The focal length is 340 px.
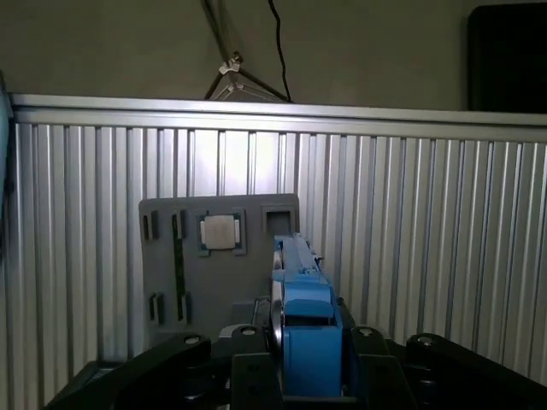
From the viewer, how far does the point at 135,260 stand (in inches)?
17.45

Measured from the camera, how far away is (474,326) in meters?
0.472

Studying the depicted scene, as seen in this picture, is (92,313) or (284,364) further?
(92,313)

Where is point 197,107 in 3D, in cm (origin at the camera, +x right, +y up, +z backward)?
(-9.7, 13.0, -42.7)

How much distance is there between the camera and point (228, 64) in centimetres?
91.8

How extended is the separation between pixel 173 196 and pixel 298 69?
0.914 m

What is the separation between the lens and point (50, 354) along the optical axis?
17.74 inches

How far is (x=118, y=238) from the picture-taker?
44.0 centimetres

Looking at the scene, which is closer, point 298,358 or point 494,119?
point 298,358

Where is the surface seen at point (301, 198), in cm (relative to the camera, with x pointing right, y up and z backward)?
(3.5, 1.4, -44.3)

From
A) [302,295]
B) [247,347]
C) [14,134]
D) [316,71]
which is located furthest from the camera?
[316,71]

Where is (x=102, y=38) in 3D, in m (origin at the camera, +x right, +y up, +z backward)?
(-0.597, 0.596, -1.166)

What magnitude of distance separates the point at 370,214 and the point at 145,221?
28.9 cm

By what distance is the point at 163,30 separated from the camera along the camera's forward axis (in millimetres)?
1169

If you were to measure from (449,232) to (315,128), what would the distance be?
22.8 cm

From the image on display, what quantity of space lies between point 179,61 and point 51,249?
3.059ft

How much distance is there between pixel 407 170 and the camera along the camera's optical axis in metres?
0.446

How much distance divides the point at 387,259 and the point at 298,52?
0.961 meters

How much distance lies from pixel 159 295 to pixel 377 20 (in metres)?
1.210

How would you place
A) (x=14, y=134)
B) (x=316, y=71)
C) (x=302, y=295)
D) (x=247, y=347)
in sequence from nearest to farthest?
(x=247, y=347) < (x=302, y=295) < (x=14, y=134) < (x=316, y=71)

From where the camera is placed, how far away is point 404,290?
17.97 inches

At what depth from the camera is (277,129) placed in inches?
17.09

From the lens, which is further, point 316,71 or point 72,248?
point 316,71
